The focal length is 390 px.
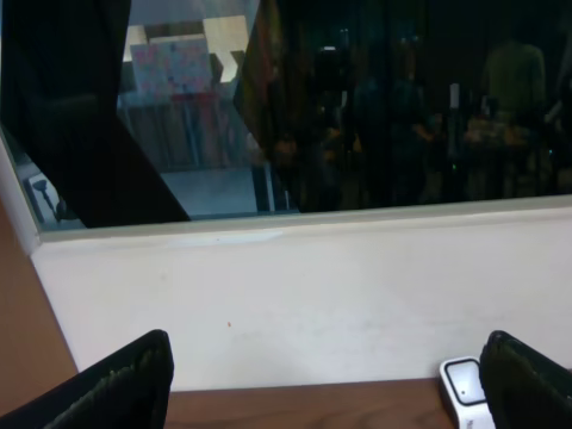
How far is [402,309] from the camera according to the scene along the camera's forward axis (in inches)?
29.17

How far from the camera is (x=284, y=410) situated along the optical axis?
781mm

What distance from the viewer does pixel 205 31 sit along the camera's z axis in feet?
2.077

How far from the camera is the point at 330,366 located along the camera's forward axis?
810mm

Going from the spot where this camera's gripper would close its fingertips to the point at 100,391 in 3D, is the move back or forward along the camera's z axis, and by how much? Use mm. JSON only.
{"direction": "back", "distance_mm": 21}

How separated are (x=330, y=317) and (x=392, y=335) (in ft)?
0.437

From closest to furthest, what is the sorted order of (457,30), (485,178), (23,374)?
(457,30)
(485,178)
(23,374)

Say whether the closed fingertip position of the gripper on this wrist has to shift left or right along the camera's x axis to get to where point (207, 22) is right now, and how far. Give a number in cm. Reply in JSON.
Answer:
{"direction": "left", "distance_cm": 13.1}

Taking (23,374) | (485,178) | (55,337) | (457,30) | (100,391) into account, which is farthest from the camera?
(55,337)

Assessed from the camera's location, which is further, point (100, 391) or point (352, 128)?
point (352, 128)

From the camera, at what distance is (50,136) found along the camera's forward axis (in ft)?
2.380

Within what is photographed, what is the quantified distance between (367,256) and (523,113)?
37.1 cm

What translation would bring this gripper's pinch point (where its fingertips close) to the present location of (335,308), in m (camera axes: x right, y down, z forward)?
(0.090, 0.150, 0.659)

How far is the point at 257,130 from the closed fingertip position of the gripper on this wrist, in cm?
62.0

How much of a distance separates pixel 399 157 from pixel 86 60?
0.554m

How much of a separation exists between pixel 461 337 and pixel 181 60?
2.421 ft

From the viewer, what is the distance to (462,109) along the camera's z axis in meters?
0.638

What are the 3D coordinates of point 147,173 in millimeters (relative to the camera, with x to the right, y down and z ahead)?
(-251, -75, 734)

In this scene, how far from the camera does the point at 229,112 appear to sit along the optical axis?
26.69 inches

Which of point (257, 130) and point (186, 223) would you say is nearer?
point (257, 130)

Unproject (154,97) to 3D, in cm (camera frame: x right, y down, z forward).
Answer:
(-22.2, -19.9, 68.0)

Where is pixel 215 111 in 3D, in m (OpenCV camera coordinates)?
(-0.120, -0.177, 0.680)

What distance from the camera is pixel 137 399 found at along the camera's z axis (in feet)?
0.287

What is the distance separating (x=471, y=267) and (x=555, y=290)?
183 mm

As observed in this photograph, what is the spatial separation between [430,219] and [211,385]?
58.6 centimetres

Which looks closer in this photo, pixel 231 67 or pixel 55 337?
pixel 231 67

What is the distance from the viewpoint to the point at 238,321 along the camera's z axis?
79.0cm
